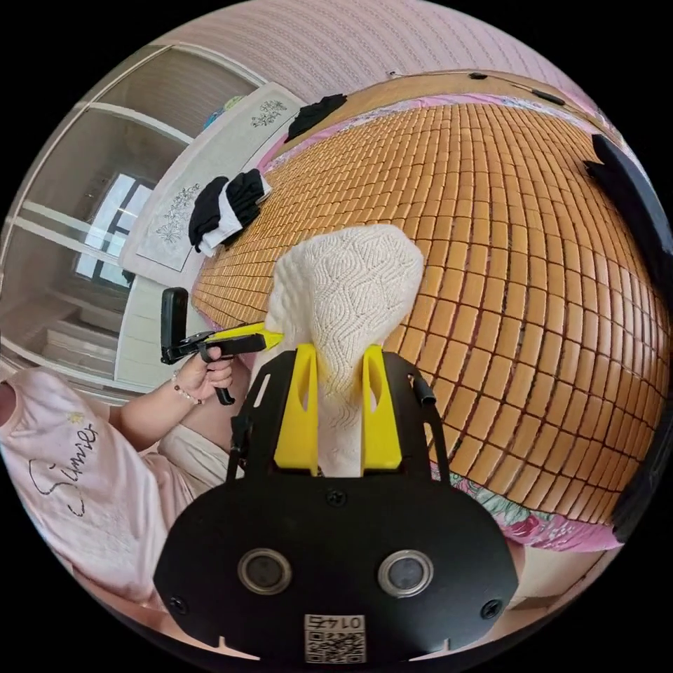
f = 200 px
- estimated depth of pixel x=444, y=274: 212 mm
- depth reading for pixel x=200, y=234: 600 mm
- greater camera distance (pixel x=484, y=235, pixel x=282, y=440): pixel x=484, y=235
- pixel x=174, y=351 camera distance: 225 mm
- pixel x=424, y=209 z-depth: 247 mm
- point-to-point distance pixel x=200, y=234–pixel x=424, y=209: 804 mm
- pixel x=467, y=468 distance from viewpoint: 155 mm
